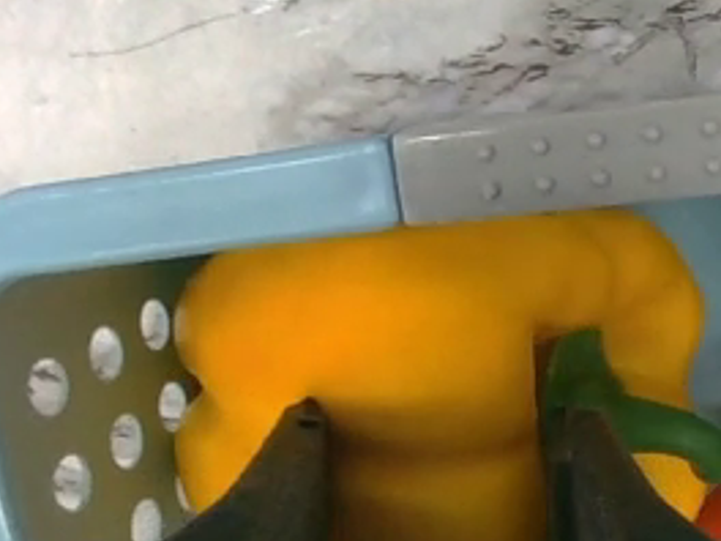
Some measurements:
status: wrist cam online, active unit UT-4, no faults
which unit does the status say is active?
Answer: The active unit is UT-4.
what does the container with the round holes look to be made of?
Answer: It looks like it's made of plastic.
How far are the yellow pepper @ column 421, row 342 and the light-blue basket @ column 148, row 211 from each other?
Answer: roughly 3.7 cm
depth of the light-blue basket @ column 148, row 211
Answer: roughly 13.5 cm
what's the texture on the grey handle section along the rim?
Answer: rows of small raised dots
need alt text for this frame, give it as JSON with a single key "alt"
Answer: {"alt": "A yellow bell pepper with a green stem in a light-blue basket, with dark gripper fingers in front of it"}
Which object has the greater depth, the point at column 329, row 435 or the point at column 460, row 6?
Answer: the point at column 460, row 6
